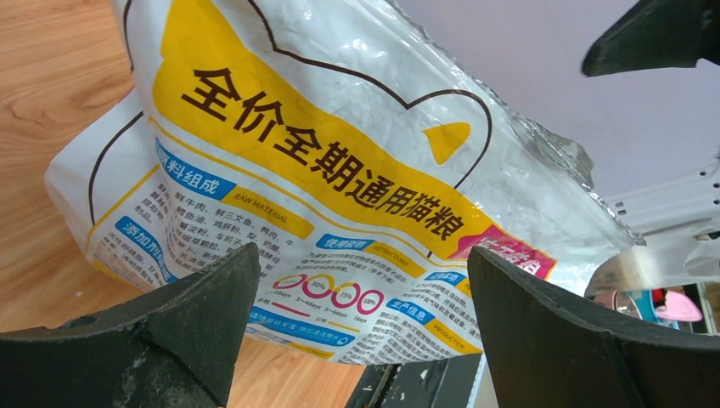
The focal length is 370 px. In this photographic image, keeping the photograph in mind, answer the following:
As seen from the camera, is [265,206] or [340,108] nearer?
[340,108]

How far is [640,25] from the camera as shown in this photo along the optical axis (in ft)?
0.467

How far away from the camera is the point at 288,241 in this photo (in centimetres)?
15.5

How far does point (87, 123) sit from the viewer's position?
0.978 feet

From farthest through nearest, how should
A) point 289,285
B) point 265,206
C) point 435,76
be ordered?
point 289,285
point 265,206
point 435,76

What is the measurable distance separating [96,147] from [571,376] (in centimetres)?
16.9

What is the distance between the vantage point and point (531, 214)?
0.152 metres

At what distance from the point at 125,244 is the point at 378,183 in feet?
0.374

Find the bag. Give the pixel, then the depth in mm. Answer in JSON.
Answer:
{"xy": [340, 170], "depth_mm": 130}

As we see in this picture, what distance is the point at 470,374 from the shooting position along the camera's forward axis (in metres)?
0.486

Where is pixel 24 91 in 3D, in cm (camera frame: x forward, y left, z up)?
(27.8, 26.2, 8.9)

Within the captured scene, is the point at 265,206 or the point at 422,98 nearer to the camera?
the point at 422,98

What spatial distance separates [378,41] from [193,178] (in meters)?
0.078

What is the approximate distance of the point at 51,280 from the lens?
25.0cm

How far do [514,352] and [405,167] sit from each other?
0.220ft

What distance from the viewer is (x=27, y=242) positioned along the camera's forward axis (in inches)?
9.81

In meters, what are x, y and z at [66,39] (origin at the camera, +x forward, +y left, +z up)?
(0.309, 0.256, 0.143)

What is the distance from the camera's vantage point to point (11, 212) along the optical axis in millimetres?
249
